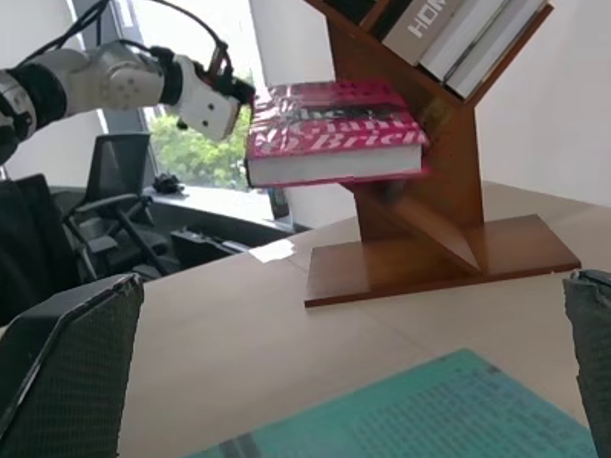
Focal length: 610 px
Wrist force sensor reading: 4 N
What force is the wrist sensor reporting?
4 N

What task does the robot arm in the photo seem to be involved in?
Moving a book at a shelf

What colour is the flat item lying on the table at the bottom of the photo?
Teal green

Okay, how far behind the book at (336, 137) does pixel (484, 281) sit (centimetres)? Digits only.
7.9

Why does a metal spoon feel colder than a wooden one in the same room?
Metal conducts heat away from your hand faster than wood does.

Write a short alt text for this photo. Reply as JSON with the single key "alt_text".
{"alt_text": "A robot arm beside a thick book at a slanted wooden shelf on a table, with an office chair and window behind."}

